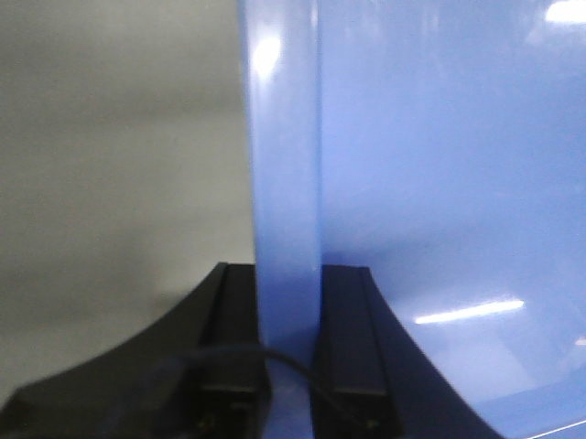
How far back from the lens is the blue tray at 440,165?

Roughly 12.5 centimetres from the viewpoint.

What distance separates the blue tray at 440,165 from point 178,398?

Around 9.2 centimetres.

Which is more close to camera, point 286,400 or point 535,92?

Point 286,400 is closest.

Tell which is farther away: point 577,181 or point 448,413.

My answer is point 577,181.

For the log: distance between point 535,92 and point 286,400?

~10.1 centimetres

